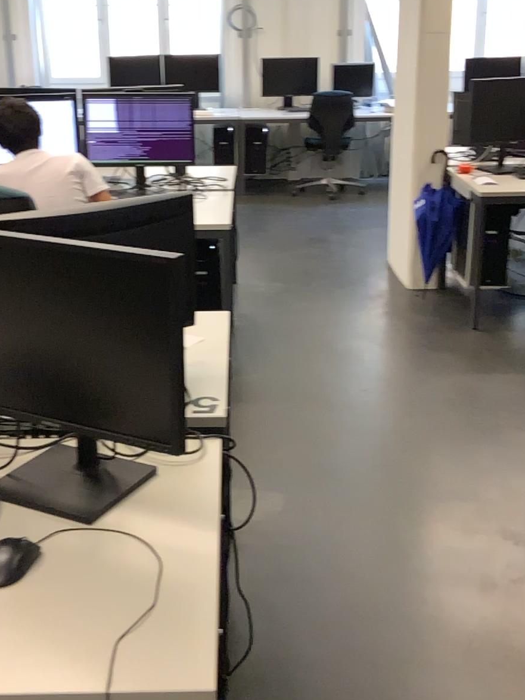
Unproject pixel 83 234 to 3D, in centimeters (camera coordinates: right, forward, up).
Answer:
(-35, 182, 22)

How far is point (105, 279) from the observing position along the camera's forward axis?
1634 mm

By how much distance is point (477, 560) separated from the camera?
9.60 feet

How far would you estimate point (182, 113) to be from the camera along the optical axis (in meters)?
4.70

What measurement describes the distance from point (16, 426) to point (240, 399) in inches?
82.0

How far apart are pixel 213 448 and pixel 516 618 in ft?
3.66

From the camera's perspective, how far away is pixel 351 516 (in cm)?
318

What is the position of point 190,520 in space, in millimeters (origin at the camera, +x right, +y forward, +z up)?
(-128, 1719, -303)

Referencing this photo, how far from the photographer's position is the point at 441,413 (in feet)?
13.1

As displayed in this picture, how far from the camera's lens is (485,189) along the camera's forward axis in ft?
16.0

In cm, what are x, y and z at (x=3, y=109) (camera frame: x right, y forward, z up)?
(-119, 426, 110)

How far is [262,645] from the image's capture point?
2537 millimetres

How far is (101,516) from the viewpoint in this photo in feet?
5.68

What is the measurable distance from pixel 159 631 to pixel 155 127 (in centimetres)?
359

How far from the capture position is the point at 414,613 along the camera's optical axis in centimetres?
267
